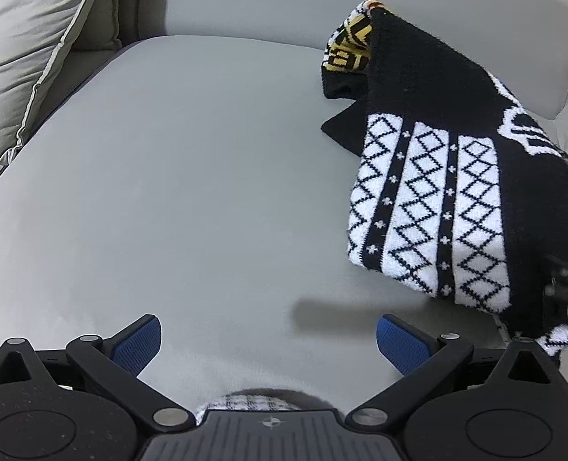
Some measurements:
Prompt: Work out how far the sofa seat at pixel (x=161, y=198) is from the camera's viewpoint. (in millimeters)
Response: 346 millimeters

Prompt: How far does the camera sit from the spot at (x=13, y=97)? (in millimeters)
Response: 384 millimeters

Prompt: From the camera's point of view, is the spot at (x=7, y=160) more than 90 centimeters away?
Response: no

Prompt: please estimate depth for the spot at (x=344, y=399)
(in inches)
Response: 9.4 inches

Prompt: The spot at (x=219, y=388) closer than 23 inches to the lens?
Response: yes

